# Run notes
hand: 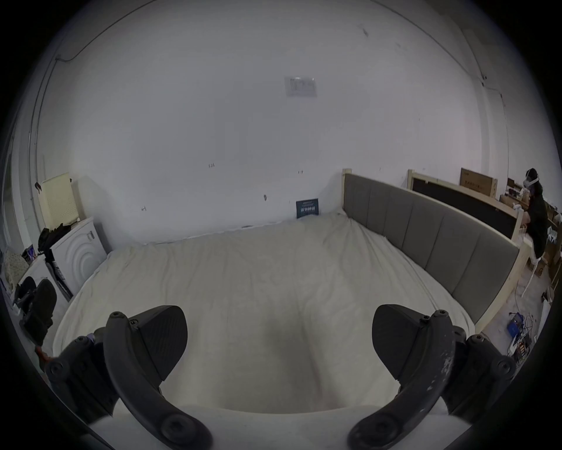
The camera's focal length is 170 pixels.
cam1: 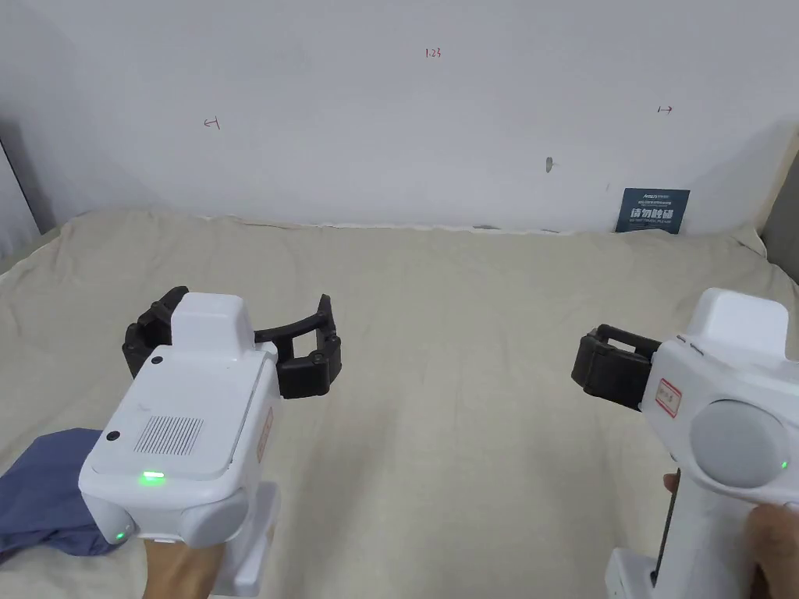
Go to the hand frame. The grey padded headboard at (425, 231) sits 49.3 cm from the camera.
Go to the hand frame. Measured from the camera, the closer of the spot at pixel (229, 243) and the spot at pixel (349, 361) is the spot at pixel (349, 361).
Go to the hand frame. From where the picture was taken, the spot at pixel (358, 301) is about 49.2 cm away.
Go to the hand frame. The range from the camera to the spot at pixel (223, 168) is 103.9 cm.
